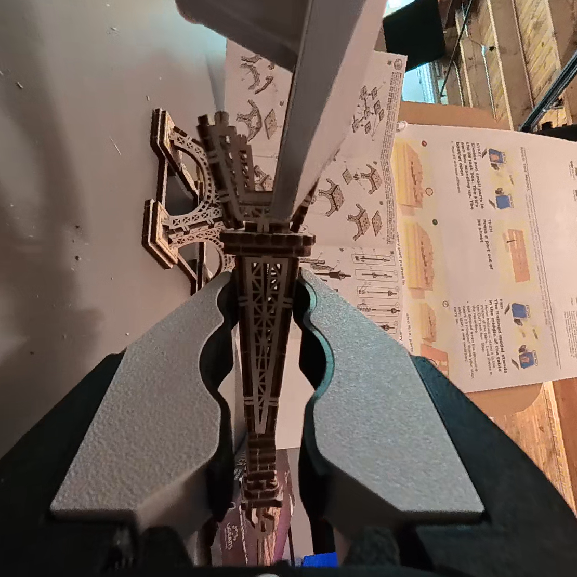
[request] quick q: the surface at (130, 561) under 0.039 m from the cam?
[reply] No.
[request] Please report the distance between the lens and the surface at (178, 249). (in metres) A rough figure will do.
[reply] 0.23 m.
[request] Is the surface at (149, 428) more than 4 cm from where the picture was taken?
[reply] Yes.
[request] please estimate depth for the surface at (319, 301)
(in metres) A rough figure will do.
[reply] 0.11 m.
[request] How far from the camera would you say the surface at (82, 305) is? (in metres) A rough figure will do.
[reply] 0.14 m.
